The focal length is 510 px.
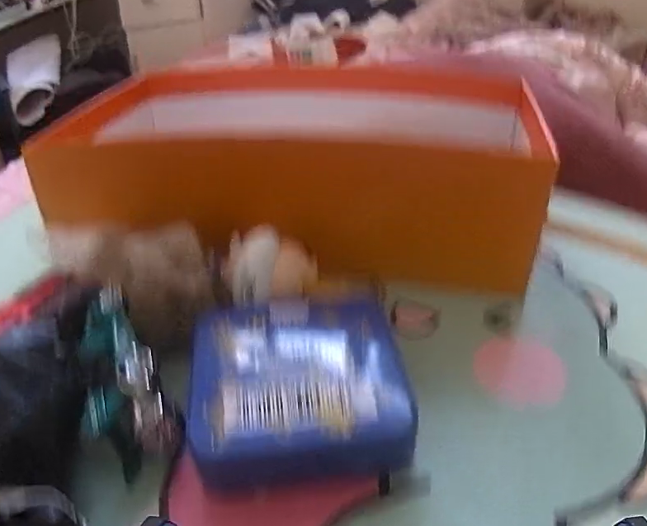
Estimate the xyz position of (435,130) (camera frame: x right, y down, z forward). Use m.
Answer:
(0.062, -0.078, 0.284)

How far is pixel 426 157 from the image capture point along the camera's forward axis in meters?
0.177

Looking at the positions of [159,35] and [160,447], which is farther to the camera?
[159,35]

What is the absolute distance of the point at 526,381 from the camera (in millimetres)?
165

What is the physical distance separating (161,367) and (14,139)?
1774 millimetres

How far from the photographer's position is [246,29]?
1397mm

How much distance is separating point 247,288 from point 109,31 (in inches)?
70.88

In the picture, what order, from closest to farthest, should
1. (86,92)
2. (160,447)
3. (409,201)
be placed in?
(160,447)
(409,201)
(86,92)

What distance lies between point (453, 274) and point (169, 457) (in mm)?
131

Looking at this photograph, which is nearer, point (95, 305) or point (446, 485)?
point (446, 485)

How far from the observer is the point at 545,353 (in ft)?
0.578

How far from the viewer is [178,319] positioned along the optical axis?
173mm

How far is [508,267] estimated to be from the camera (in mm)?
197

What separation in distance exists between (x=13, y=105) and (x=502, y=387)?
69.79 inches

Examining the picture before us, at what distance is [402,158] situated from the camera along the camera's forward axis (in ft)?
0.588

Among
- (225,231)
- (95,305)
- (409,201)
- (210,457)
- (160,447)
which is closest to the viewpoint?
(210,457)

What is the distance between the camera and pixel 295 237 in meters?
0.209

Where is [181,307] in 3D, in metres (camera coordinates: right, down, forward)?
(-0.049, 0.014, 0.172)

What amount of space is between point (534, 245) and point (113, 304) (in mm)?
158

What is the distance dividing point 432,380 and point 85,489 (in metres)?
0.122

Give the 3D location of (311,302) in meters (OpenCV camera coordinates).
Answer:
(-0.004, 0.013, 0.173)

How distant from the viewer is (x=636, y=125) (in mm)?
533
